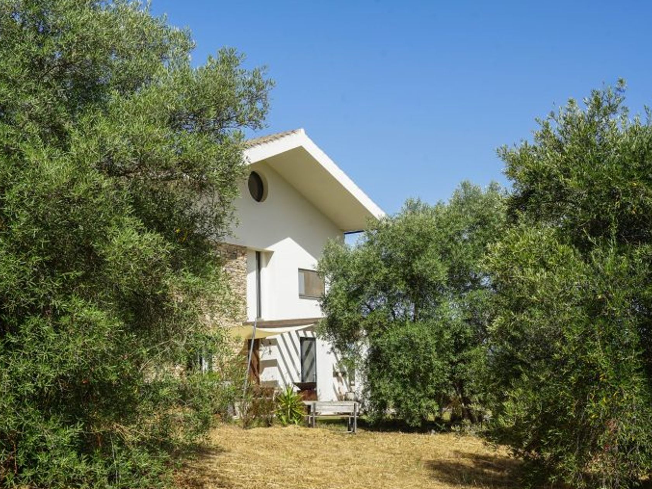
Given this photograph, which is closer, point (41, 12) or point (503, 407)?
point (41, 12)

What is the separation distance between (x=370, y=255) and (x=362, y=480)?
7577 millimetres

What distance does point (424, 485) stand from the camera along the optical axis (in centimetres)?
1013

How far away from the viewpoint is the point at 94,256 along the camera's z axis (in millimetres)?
6911

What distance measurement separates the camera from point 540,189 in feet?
28.4

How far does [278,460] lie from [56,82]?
722 centimetres

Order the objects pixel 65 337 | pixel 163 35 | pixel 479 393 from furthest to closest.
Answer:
pixel 479 393
pixel 163 35
pixel 65 337

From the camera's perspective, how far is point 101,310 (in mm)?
6880

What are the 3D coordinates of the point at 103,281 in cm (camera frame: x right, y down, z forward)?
(-224, 37, 693)

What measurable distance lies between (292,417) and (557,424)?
11048 mm

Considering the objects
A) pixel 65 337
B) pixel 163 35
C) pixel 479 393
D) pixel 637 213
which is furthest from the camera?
pixel 479 393

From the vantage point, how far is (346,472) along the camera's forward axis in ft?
36.6

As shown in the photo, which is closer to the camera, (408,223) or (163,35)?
(163,35)

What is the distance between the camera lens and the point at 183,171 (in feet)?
26.7

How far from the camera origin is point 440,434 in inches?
660

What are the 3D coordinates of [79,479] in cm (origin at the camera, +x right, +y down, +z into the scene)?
(-255, 243, 712)

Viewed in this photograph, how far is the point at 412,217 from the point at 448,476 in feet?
24.8

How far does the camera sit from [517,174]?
8.98m

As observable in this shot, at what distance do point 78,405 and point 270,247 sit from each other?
13.9 m

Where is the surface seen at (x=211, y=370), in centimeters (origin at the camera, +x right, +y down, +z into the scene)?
(-162, 178, 969)

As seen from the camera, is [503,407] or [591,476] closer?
[591,476]

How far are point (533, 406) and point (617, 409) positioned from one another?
1.15 metres

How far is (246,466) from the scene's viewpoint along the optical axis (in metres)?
11.1
